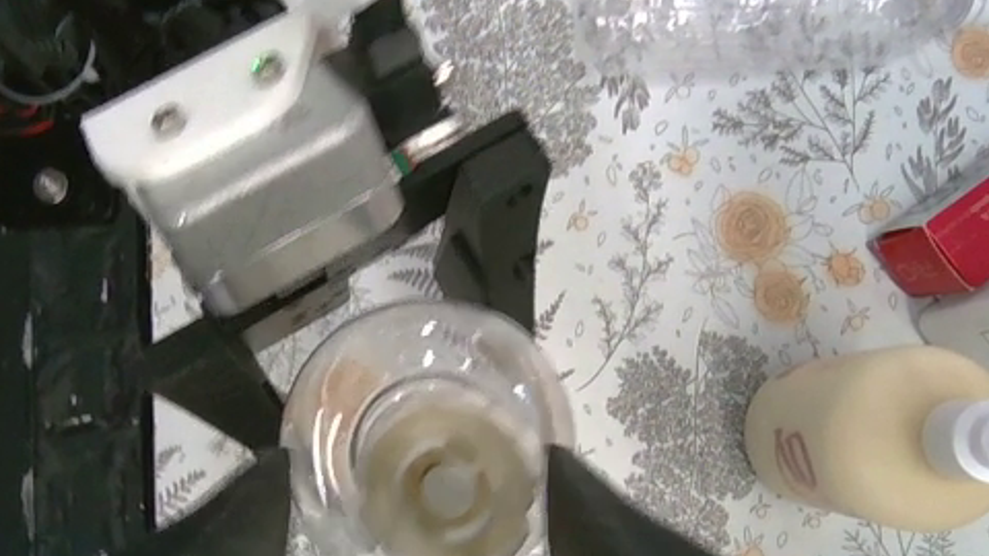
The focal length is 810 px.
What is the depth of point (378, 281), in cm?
44.9
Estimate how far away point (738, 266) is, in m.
0.442
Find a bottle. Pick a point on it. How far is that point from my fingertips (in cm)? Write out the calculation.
Where the fingertips would meet: at (417, 465), depth ≈ 14.9 cm
Bottle: at (907, 439), depth ≈ 30.7 cm
Forward = object depth - fingertip depth = 30.7 - 14.9 = 15.8 cm
Right of the fingertips ≈ 18.6 cm
Down from the fingertips ≈ 1.1 cm
Straight-line distance = sqrt(forward^2 + right^2 + down^2) = sqrt(15.8^2 + 18.6^2 + 1.1^2) = 24.4 cm
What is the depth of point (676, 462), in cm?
43.6
